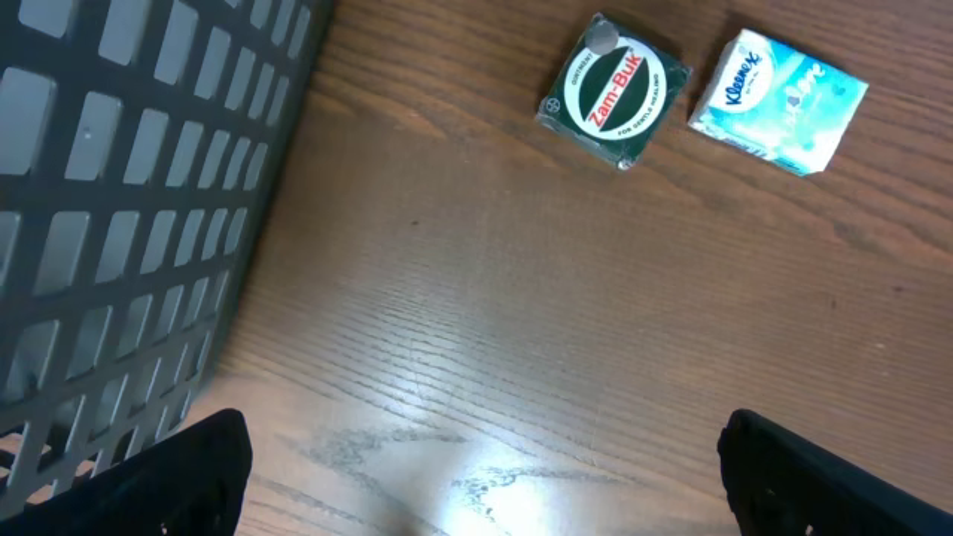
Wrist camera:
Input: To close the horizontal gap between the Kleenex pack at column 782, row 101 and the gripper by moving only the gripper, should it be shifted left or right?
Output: Right.
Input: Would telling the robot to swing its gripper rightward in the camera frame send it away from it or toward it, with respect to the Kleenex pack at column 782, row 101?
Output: Toward it.
